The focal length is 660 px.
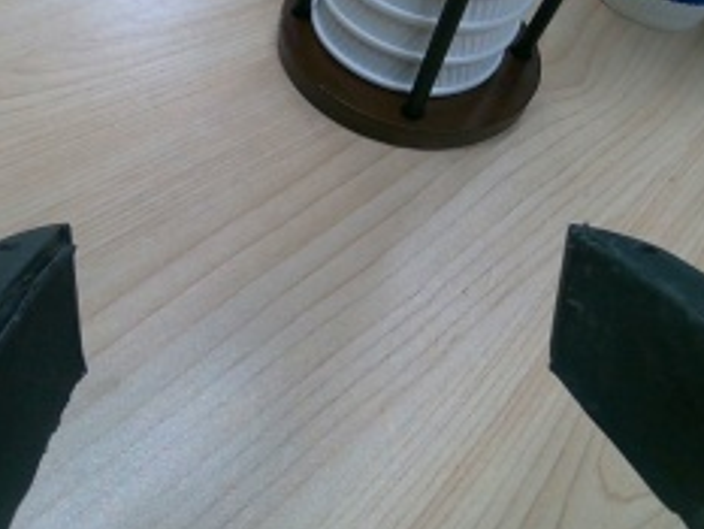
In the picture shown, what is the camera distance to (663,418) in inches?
3.33

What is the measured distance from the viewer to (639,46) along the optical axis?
1.045ft

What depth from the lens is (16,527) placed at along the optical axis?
0.502 ft

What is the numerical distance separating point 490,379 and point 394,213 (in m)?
0.064

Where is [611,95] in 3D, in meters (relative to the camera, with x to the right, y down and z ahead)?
(0.109, -0.073, 0.295)

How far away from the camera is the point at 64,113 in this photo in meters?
0.221

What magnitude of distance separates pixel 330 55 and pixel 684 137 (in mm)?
151

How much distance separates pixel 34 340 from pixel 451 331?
152 millimetres

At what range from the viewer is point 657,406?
86mm

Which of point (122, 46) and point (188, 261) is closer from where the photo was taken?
point (188, 261)

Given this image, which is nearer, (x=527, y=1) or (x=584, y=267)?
(x=584, y=267)

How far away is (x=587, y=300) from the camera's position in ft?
0.319

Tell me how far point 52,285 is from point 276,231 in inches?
5.31

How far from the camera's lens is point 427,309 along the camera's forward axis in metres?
0.215

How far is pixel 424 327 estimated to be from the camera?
8.33 inches

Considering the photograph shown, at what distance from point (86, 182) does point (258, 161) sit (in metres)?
0.060

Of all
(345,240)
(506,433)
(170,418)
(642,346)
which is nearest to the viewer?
(642,346)

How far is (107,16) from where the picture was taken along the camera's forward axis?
0.251 meters

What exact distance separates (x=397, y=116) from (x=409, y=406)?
0.106 meters

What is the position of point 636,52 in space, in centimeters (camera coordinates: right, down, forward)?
(12.7, -9.7, 31.6)

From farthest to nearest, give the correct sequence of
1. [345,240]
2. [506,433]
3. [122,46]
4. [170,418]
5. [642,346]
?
1. [122,46]
2. [345,240]
3. [506,433]
4. [170,418]
5. [642,346]

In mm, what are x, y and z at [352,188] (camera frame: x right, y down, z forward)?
(-1, -27, 234)

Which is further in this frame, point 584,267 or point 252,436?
point 252,436
